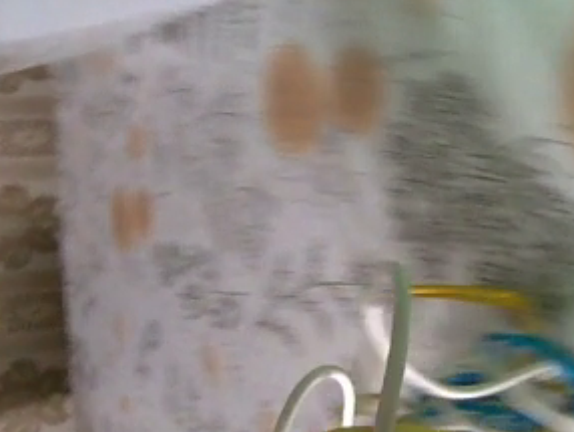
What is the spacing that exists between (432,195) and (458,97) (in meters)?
0.029

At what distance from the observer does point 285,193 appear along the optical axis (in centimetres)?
28.9

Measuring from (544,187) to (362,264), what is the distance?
8.2cm

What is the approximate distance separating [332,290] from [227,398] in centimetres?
10.8

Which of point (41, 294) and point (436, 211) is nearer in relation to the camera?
point (436, 211)

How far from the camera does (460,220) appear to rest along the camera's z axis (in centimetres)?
20.6

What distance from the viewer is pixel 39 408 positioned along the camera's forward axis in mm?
667

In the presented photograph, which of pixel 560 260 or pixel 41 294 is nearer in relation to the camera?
pixel 560 260

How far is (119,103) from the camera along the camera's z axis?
45.7 centimetres

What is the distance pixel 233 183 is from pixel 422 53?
0.133 m

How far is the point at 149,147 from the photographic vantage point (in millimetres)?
417

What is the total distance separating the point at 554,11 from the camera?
6.70 inches

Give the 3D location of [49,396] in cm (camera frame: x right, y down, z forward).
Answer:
(-19.3, 14.7, 67.1)

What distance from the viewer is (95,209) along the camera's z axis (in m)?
0.515

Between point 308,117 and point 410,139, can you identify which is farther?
point 308,117

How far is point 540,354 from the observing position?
0.178 meters

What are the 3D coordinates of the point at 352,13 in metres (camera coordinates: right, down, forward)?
(0.021, -0.064, 0.242)

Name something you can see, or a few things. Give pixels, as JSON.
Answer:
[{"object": "pale strand", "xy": [394, 350]}, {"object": "cables", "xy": [518, 380]}]
